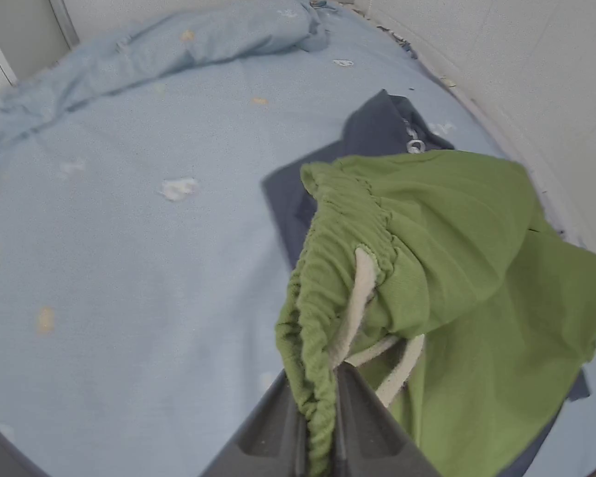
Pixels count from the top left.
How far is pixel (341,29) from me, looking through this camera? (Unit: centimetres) It's 52.8 centimetres away.
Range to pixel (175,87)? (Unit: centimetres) Roughly 38.2 centimetres from the viewpoint.
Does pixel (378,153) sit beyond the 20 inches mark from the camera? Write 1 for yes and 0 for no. 0
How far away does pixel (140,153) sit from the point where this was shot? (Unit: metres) 0.301 metres, roughly.
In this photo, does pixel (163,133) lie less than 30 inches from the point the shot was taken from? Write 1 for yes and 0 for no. 1
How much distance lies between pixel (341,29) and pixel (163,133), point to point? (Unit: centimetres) Just about 56.8 centimetres.
